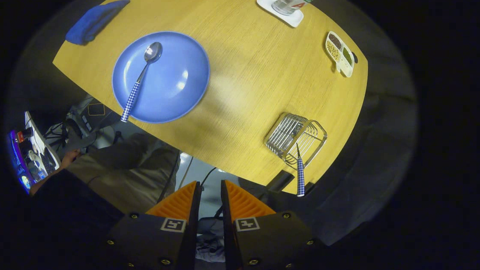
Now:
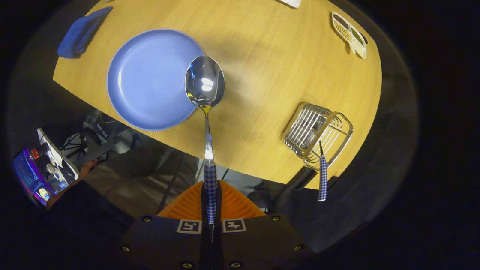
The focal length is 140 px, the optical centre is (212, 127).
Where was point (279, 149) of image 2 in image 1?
[261, 152]
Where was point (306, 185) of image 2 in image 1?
[283, 189]
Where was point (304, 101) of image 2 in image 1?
[286, 111]
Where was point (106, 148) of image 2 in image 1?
[87, 142]
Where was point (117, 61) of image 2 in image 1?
[126, 55]
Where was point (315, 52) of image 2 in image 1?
[303, 69]
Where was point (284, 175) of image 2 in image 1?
[264, 177]
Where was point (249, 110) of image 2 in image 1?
[238, 114]
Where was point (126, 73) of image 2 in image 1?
[133, 68]
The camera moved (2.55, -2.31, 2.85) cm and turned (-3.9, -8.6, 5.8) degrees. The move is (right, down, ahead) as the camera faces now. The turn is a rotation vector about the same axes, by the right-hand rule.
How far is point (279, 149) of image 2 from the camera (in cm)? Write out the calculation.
In image 1: (261, 152)
Lens distortion: too large to triangulate
Estimated depth ≈ 27.9 cm
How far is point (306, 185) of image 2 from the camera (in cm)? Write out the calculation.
In image 1: (283, 189)
Lens distortion: too large to triangulate
Estimated depth ≈ 30.7 cm
